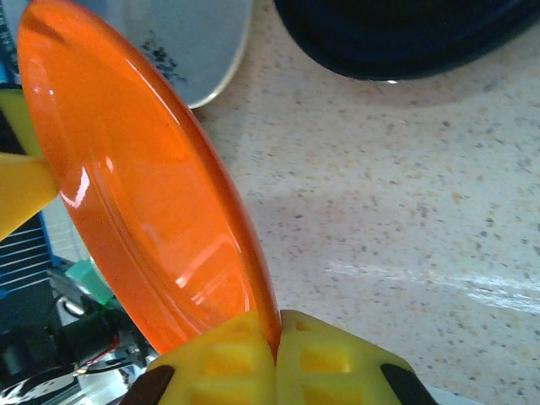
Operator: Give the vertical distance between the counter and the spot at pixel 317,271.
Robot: 0 mm
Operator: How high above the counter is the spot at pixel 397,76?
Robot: 18 mm
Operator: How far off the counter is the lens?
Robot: 169 mm
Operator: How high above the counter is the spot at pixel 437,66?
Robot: 18 mm
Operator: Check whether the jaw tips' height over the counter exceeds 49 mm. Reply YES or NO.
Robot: YES
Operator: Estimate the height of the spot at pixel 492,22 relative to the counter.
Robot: 16 mm
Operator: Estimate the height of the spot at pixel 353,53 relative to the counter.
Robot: 16 mm
